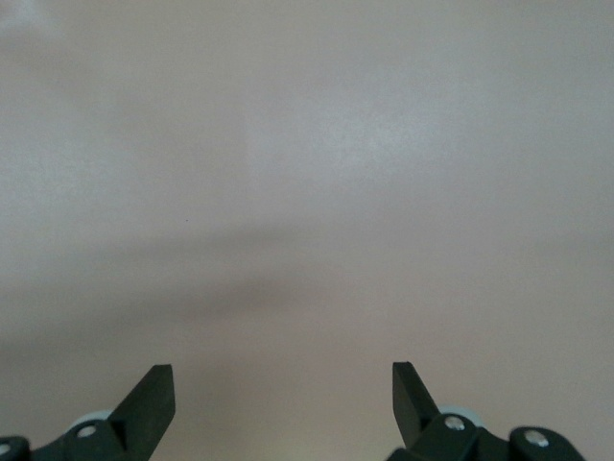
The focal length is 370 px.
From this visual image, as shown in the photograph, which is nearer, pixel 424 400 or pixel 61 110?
pixel 424 400

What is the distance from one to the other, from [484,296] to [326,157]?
35.8cm

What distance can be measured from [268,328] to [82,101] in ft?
1.57

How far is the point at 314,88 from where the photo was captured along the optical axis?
586mm

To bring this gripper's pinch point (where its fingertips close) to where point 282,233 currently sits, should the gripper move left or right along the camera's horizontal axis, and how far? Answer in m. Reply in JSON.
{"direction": "left", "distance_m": 0.034}

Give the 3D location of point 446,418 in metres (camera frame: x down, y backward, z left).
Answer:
(0.053, -0.105, -0.039)

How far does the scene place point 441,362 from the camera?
649mm

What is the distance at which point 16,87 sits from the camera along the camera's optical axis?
0.58 meters

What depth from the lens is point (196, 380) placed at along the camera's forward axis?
65.4 centimetres

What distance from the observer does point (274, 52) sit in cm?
57.8

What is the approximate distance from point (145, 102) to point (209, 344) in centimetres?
41.6

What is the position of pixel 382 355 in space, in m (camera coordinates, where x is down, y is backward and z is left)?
(0.216, -0.648, -0.127)

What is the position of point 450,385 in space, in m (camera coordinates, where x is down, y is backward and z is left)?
(0.273, -0.656, -0.251)

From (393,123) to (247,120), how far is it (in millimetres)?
233

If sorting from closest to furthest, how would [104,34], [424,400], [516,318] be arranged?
[424,400] < [104,34] < [516,318]

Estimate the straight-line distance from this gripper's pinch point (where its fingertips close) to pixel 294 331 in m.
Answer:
0.49

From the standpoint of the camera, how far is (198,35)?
0.57 metres

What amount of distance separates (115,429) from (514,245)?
2.135ft

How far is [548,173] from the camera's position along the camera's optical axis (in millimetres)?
604

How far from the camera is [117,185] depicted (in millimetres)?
607

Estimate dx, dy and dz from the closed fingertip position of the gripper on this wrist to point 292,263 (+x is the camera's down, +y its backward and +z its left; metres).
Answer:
(-0.007, -0.462, 0.018)

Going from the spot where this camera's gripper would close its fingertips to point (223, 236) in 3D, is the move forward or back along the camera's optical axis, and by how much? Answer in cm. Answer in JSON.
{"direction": "forward", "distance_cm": 45.6}

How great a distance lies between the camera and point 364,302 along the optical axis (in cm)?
63.4

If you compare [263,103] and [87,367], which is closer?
[263,103]

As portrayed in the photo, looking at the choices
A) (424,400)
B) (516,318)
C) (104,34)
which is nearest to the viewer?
(424,400)

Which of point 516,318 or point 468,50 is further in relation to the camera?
point 516,318

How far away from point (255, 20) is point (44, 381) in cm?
71.0
